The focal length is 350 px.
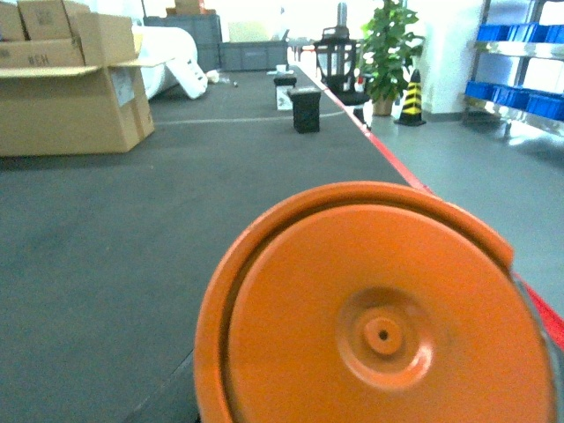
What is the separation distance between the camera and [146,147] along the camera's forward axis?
45.01 inches

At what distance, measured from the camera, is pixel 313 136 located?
46.81 inches

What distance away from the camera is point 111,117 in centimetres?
103.3

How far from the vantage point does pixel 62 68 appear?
38.30 inches

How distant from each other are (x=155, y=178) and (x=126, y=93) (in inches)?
14.63

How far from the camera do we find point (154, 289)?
52.2 cm

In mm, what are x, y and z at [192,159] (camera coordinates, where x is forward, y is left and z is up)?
(1027, 280, 174)

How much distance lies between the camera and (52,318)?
1.553ft

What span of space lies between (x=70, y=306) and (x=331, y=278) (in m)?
0.54

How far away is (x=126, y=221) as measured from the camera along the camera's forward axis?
71.0 centimetres

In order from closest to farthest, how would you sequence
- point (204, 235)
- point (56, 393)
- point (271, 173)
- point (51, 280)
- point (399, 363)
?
point (399, 363)
point (56, 393)
point (51, 280)
point (204, 235)
point (271, 173)

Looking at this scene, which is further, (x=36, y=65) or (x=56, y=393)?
(x=36, y=65)

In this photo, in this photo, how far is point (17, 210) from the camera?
771 mm

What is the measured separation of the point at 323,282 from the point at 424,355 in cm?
2.4

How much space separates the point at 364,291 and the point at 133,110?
1241mm

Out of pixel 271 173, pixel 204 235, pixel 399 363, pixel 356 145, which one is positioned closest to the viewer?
pixel 399 363

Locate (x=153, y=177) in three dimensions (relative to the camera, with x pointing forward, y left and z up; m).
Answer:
(0.915, 0.350, 0.108)

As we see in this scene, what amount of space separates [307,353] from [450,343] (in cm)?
2.8

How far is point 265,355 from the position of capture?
2.73 inches

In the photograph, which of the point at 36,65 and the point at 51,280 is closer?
the point at 51,280

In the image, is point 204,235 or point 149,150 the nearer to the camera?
point 204,235

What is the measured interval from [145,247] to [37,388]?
0.28 meters

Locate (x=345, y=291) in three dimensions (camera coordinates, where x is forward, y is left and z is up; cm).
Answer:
(7.1, -1.1, -1.5)
